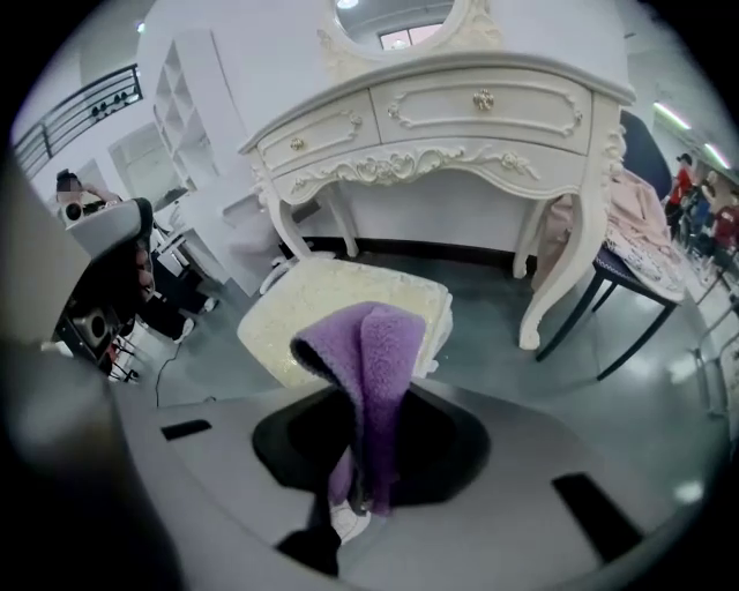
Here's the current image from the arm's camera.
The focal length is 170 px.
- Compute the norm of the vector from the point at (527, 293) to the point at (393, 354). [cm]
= 94.7
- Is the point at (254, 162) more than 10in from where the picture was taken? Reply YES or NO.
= YES
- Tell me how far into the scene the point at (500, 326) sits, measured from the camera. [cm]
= 63.0
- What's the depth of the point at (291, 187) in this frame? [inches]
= 17.7
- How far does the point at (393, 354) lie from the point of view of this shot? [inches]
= 2.9
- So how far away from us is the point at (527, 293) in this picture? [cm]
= 67.8
